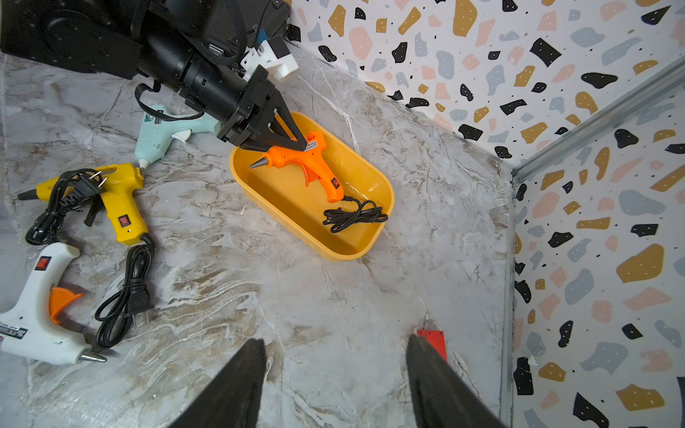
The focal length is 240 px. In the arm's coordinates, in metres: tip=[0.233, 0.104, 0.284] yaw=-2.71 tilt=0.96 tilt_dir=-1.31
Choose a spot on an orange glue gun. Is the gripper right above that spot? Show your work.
Orange glue gun: pixel (308, 162)
Where the gripper would land: (294, 346)
Error right in the picture ≈ -0.005 m (measured parallel to the ground, though from here the point appears right of the landing spot)
Error up in the picture ≈ 0.226 m
Picture right, in the arm's axes = (cos(yaw), sin(yaw)) = (cos(-2.71), sin(-2.71)) = (-0.908, -0.418)
Picture up, in the arm's axes = (-sin(yaw), cos(yaw)) = (0.418, -0.908)
Move = error right × picture right + error up × picture up = -0.005 × (-0.908, -0.418) + 0.226 × (0.418, -0.908) = (0.099, -0.203) m
New position = tip + move = (0.233, 0.104) + (0.099, -0.203) = (0.332, -0.099) m
Length of the move = √(0.099² + (-0.203)²) = 0.226 m
Lined up (within 0.02 m)? 0.226 ≥ 0.02, so no
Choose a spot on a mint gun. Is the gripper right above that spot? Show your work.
Mint gun: pixel (160, 136)
Where the gripper would land: (294, 346)
Error right in the picture ≈ -0.233 m
Error up in the picture ≈ 0.269 m
Picture right, in the arm's axes = (cos(yaw), sin(yaw)) = (cos(-2.71), sin(-2.71)) = (-0.908, -0.418)
Picture up, in the arm's axes = (-sin(yaw), cos(yaw)) = (0.418, -0.908)
Move = error right × picture right + error up × picture up = -0.233 × (-0.908, -0.418) + 0.269 × (0.418, -0.908) = (0.324, -0.147) m
New position = tip + move = (0.233, 0.104) + (0.324, -0.147) = (0.557, -0.043) m
Length of the move = √(0.324² + (-0.147)²) = 0.356 m
Lined up (within 0.02 m)? 0.356 ≥ 0.02, so no
